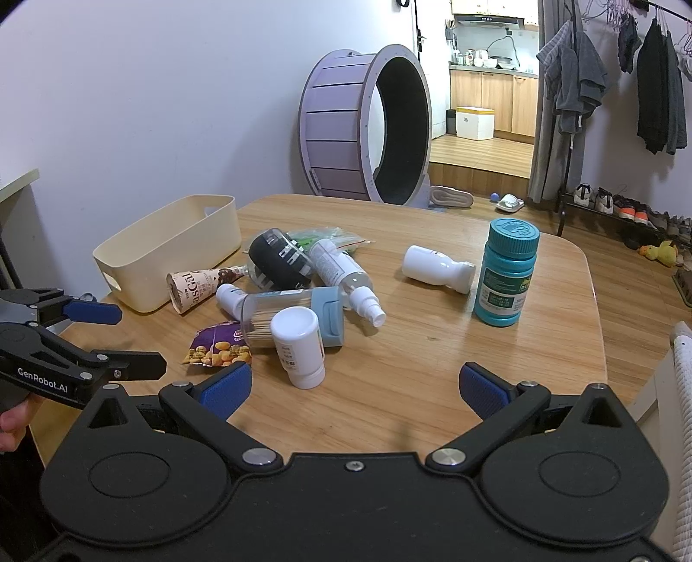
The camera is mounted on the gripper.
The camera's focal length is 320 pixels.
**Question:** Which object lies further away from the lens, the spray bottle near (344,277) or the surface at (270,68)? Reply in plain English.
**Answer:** Out of the spray bottle near (344,277) and the surface at (270,68), the one further from the camera is the surface at (270,68).

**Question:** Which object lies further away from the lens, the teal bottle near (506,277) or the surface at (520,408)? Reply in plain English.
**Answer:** Out of the teal bottle near (506,277) and the surface at (520,408), the one further from the camera is the teal bottle near (506,277).

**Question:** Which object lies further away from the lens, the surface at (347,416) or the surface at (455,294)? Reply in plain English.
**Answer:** Out of the surface at (347,416) and the surface at (455,294), the one further from the camera is the surface at (455,294).

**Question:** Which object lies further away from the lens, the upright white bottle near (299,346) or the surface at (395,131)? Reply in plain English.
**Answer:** Out of the upright white bottle near (299,346) and the surface at (395,131), the one further from the camera is the surface at (395,131).

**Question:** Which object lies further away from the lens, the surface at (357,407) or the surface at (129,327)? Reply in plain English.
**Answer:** Out of the surface at (357,407) and the surface at (129,327), the one further from the camera is the surface at (129,327).

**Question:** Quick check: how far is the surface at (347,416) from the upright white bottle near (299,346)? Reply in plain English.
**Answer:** From the surface at (347,416) to the upright white bottle near (299,346) it is 6.2 cm.

